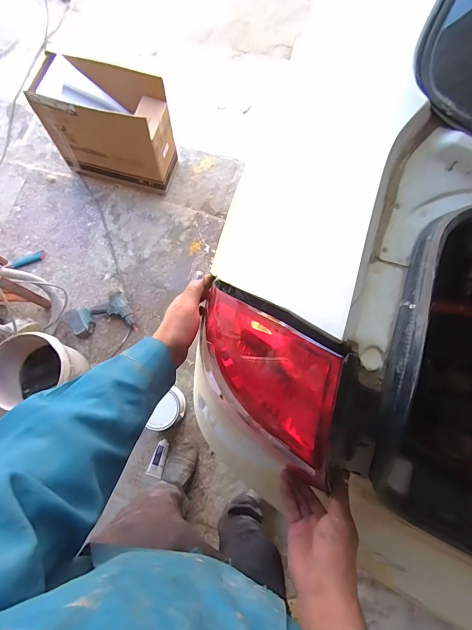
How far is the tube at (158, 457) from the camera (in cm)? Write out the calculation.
Edge pixels: (165, 439), (152, 477)
Physical span ≈ 15.0 cm
Span in the image = √((165 - 152)² + (477 - 439)²) = 40 px
Focal length ≈ 350 px
Distance from the camera = focal length × physical span / span in the image = 350 × 15.0 / 40 = 131.2 cm
